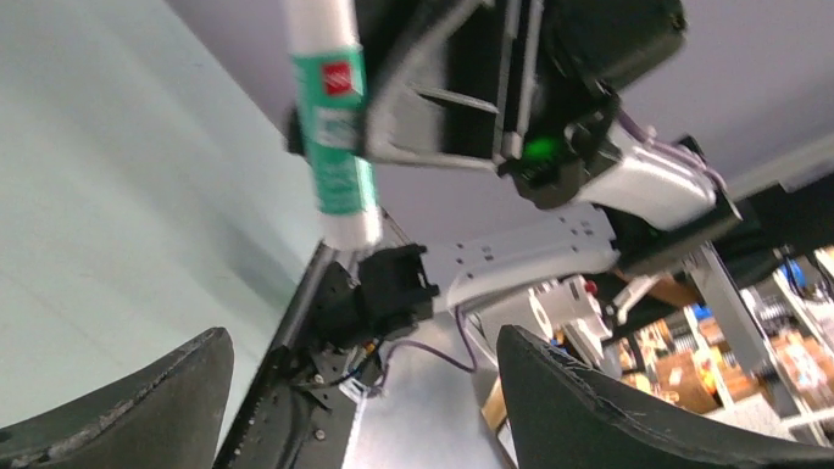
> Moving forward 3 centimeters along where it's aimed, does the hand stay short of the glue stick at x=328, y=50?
yes
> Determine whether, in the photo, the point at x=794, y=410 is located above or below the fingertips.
below
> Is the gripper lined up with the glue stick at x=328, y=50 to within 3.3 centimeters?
no
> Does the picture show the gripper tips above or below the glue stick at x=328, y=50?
below
